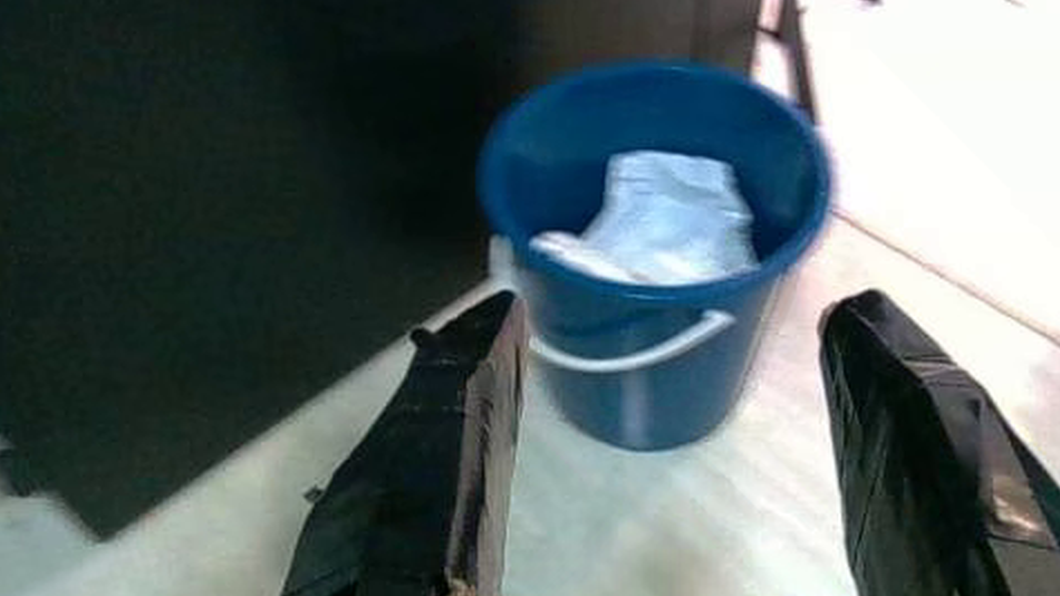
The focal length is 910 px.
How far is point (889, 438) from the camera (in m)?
0.083
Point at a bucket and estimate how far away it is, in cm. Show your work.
Location: (643, 360)
Edges: (480, 166), (767, 305)
Size in pixels = sqrt((767 - 480)**2 + (305 - 166)**2) = 319 px
Physical size ~ 25.1 cm
Depth = focal length * physical size / size in pixels = 910 * 25.1 / 319 = 71.6 cm
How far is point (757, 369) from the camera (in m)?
0.934
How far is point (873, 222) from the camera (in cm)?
108.1
